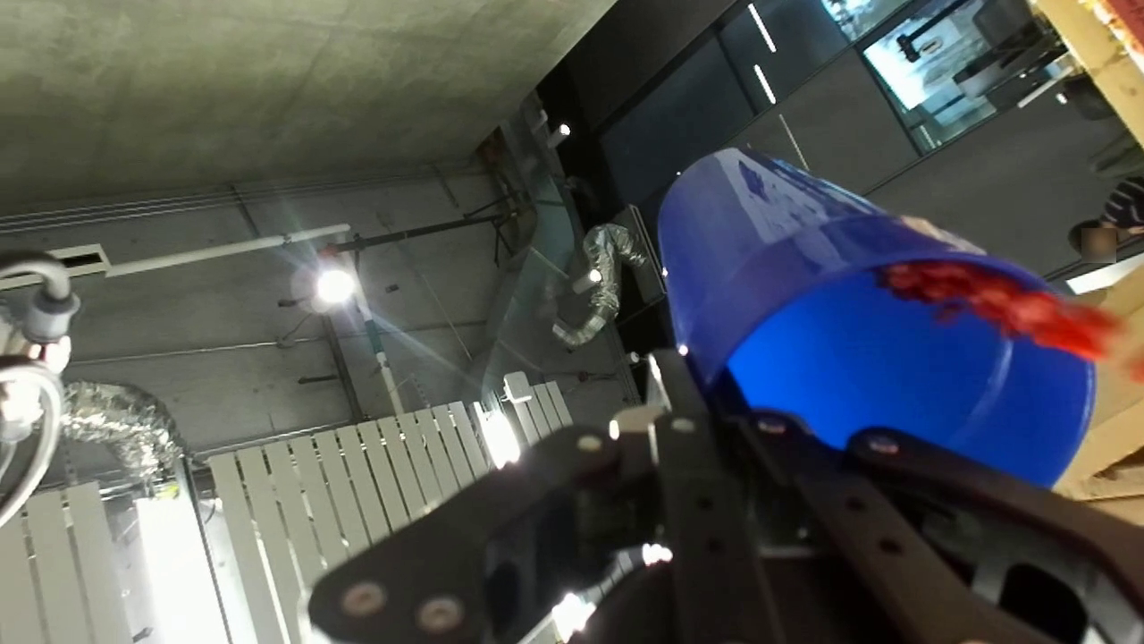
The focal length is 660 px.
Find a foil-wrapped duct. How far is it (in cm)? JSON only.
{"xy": [117, 417], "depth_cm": 293.3}
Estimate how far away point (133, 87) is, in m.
3.25
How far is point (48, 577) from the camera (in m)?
2.66
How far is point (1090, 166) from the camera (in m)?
4.40
